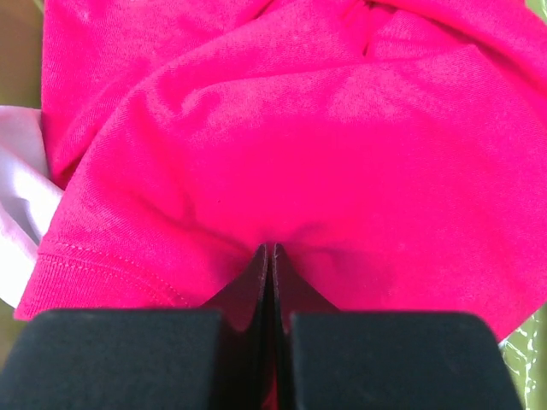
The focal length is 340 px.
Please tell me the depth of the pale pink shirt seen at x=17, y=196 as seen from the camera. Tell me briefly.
121 mm, roughly.
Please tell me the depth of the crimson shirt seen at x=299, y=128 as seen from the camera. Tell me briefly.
137 mm, roughly.
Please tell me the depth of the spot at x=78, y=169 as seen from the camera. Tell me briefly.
123 mm, roughly.
